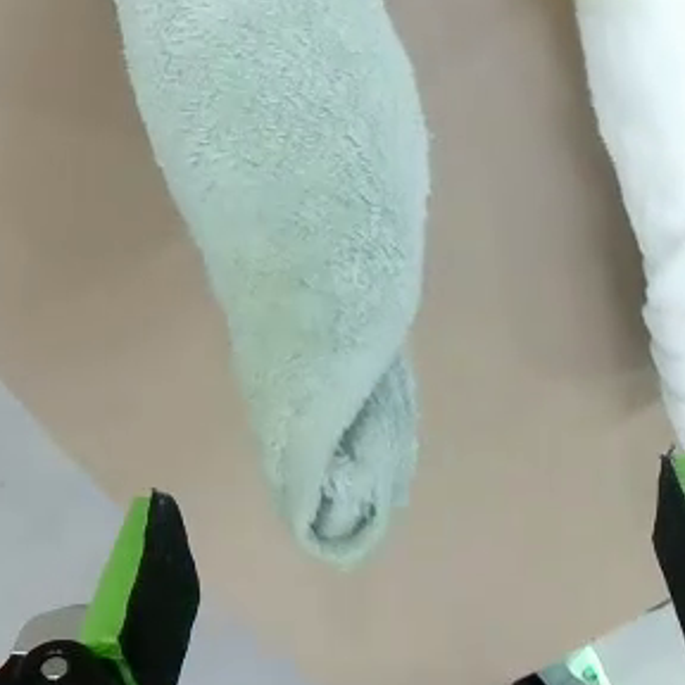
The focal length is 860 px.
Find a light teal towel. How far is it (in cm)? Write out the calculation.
Position in the image: (272, 72)
Opposite edges: (150, 139), (402, 52)
Apparent span = √((402 - 150)² + (139 - 52)²) = 267 px
Physical span ≈ 5.5 cm
Depth = focal length · physical span / apparent span = 860 · 5.5 / 267 = 17.7 cm
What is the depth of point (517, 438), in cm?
38.1
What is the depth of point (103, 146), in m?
0.310
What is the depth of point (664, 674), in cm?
53.2
